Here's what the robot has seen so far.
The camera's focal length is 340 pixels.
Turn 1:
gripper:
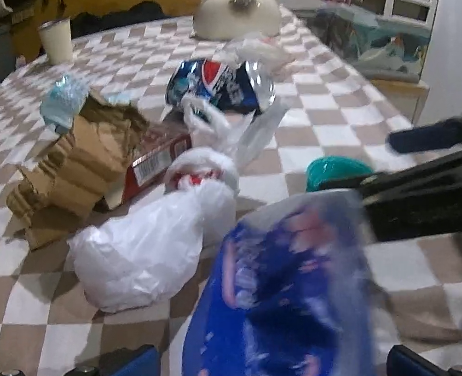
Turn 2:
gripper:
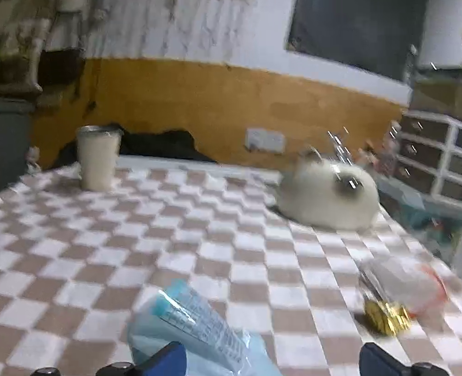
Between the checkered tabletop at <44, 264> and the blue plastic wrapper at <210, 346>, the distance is 9.8 inches.
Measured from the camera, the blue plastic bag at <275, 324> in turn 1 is 4.8 inches away.
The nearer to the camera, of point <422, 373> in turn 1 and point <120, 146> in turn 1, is point <422, 373> in turn 1.
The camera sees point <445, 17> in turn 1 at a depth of 36.9 inches.
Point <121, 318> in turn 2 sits 9.7 inches from the camera.
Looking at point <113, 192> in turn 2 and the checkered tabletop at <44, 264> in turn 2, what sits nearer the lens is the checkered tabletop at <44, 264> in turn 2.
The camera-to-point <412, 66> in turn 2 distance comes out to 59.1 inches.
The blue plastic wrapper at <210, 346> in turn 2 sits 5.7 inches from the camera.
